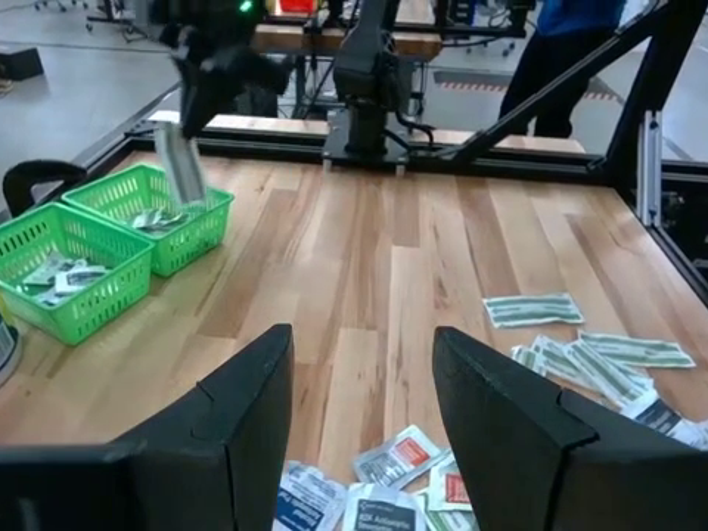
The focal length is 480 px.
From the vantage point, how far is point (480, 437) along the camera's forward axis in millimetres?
83

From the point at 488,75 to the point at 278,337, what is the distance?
4.675 meters

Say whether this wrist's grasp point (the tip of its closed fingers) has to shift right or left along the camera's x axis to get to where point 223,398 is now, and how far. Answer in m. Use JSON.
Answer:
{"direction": "left", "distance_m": 0.023}

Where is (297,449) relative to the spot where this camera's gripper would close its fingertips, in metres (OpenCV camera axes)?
(-0.045, 0.111, 0.227)

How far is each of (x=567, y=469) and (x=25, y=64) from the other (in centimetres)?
509.2

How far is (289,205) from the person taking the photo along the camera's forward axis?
0.626m

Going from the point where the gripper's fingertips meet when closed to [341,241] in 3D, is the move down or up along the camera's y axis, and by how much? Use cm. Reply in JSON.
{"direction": "up", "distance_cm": 4.9}

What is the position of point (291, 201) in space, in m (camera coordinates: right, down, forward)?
(-0.085, -0.086, 0.637)

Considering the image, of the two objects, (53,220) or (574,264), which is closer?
(53,220)

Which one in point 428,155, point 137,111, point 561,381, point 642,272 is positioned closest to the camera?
point 561,381

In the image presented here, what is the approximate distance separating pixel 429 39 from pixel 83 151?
7.369ft

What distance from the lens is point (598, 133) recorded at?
3223 millimetres

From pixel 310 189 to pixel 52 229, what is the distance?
0.323 metres

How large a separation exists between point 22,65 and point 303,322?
475.7cm

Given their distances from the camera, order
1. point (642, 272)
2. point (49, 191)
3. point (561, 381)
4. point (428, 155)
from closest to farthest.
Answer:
point (561, 381), point (642, 272), point (49, 191), point (428, 155)

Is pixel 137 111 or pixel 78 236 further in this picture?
pixel 137 111

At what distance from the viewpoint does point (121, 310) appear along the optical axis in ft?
1.425

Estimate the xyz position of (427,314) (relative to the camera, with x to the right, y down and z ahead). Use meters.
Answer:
(0.069, 0.048, 0.465)

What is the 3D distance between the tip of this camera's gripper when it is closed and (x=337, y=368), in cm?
30.1

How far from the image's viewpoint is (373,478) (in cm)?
32.2

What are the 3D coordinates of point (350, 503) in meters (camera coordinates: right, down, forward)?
(-0.003, 0.154, 0.306)

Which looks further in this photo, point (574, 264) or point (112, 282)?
point (574, 264)

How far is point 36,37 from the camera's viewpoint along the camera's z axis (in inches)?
190.64

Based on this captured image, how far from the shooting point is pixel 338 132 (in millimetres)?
782

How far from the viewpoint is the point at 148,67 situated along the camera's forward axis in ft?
14.355

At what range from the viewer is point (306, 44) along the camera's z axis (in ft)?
5.582

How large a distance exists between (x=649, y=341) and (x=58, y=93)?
14.598ft
